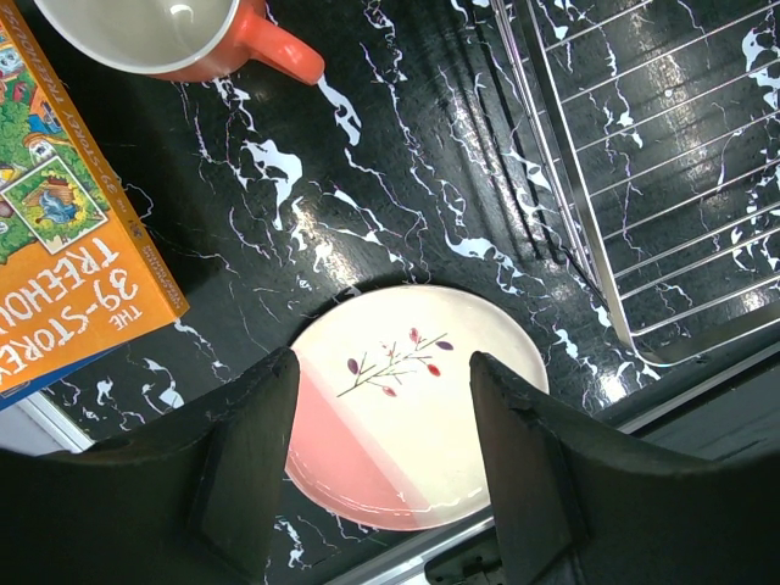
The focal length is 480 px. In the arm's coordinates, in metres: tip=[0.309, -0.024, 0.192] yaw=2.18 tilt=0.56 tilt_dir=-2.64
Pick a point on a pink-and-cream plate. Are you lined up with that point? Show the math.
Pink-and-cream plate: pixel (416, 402)
Spot straight below the gripper: (369, 244)
Offset right in the picture ≈ 0.035 m
Offset up in the picture ≈ -0.119 m
Picture right, in the arm's axes = (cos(yaw), sin(yaw)) = (cos(2.18), sin(2.18)) = (-0.572, 0.820)
Picture up, in the arm's axes = (-sin(yaw), cos(yaw)) = (-0.820, -0.572)
Move = offset right * picture right + offset up * picture up = 0.035 * (-0.572, 0.820) + (-0.119) * (-0.820, -0.572) = (0.078, 0.097) m
Target = tip + move = (0.309, -0.024) + (0.078, 0.097) = (0.387, 0.073) m
Distance to move = sqrt(0.078^2 + 0.097^2) = 0.124 m
Lined up (within 0.02 m)? 0.124 >= 0.02, so no
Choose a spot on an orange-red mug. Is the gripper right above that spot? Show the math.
Orange-red mug: pixel (184, 37)
Spot straight below the gripper: (369, 244)
Offset right in the picture ≈ -0.106 m
Offset up in the picture ≈ 0.123 m
Picture right, in the arm's axes = (cos(yaw), sin(yaw)) = (cos(2.18), sin(2.18)) = (-0.572, 0.820)
Picture up, in the arm's axes = (-sin(yaw), cos(yaw)) = (-0.820, -0.572)
Move = offset right * picture right + offset up * picture up = -0.106 * (-0.572, 0.820) + 0.123 * (-0.820, -0.572) = (-0.040, -0.157) m
Target = tip + move = (0.309, -0.024) + (-0.040, -0.157) = (0.269, -0.181) m
Distance to move = sqrt((-0.040)^2 + (-0.157)^2) = 0.162 m
Lined up (within 0.02 m)? 0.162 >= 0.02, so no
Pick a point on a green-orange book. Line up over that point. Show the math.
Green-orange book: pixel (73, 268)
Spot straight below the gripper: (369, 244)
Offset right in the picture ≈ -0.162 m
Offset up in the picture ≈ -0.002 m
Picture right, in the arm's axes = (cos(yaw), sin(yaw)) = (cos(2.18), sin(2.18)) = (-0.572, 0.820)
Picture up, in the arm's axes = (-sin(yaw), cos(yaw)) = (-0.820, -0.572)
Move = offset right * picture right + offset up * picture up = -0.162 * (-0.572, 0.820) + (-0.002) * (-0.820, -0.572) = (0.094, -0.132) m
Target = tip + move = (0.309, -0.024) + (0.094, -0.132) = (0.403, -0.156) m
Distance to move = sqrt(0.094^2 + (-0.132)^2) = 0.162 m
Lined up before moving (within 0.02 m)? 0.162 >= 0.02, so no
